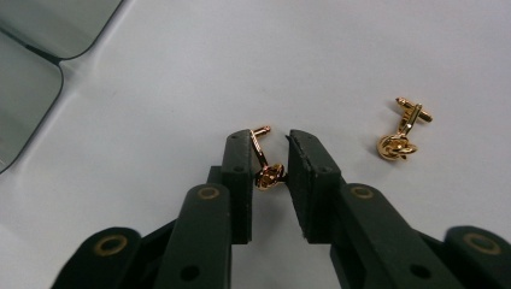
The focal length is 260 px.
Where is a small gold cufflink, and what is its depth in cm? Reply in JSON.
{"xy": [394, 146], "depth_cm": 10.4}
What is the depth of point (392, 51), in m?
0.112
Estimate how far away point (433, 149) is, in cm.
10.8
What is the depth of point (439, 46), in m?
0.111
